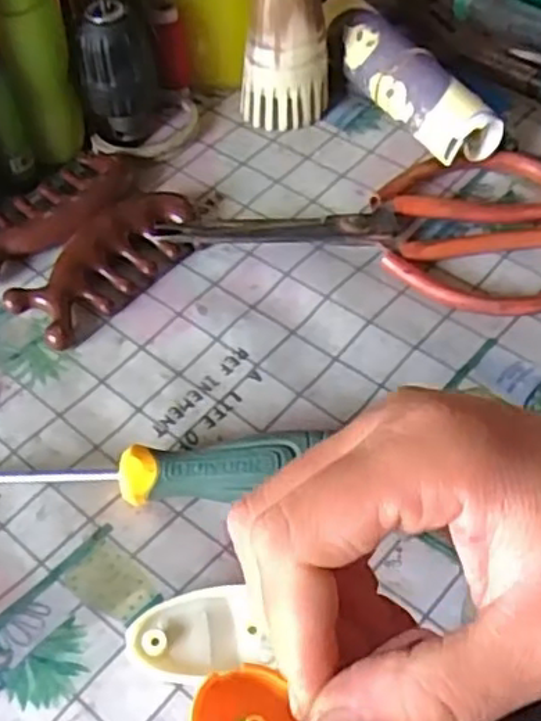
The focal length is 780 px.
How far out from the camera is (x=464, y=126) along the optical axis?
39.1 centimetres

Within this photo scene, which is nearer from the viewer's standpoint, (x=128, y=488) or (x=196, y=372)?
(x=128, y=488)

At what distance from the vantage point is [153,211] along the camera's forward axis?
0.398 m

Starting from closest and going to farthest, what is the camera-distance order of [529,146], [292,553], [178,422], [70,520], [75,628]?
[292,553] → [75,628] → [70,520] → [178,422] → [529,146]

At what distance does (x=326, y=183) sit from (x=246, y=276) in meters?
0.080

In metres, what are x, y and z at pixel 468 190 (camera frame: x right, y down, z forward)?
(0.103, -0.088, 0.425)

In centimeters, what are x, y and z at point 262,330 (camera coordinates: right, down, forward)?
(-0.4, -1.3, 36.4)

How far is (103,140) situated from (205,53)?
0.284 ft

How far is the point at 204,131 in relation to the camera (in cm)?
45.6

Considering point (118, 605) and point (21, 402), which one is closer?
point (118, 605)

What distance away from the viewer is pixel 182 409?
1.111 feet

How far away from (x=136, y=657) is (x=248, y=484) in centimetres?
7.3

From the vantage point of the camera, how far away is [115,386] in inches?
13.69

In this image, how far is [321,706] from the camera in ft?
0.552

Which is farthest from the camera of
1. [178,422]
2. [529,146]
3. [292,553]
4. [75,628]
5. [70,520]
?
[529,146]

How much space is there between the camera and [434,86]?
0.407m

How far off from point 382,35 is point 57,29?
168mm

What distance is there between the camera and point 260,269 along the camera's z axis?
15.19 inches

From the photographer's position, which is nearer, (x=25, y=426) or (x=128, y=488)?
(x=128, y=488)

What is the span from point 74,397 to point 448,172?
0.737 ft

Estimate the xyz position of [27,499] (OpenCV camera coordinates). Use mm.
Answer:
(-98, 56, 308)

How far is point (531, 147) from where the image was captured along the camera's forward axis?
0.441m

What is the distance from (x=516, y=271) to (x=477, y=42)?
167mm
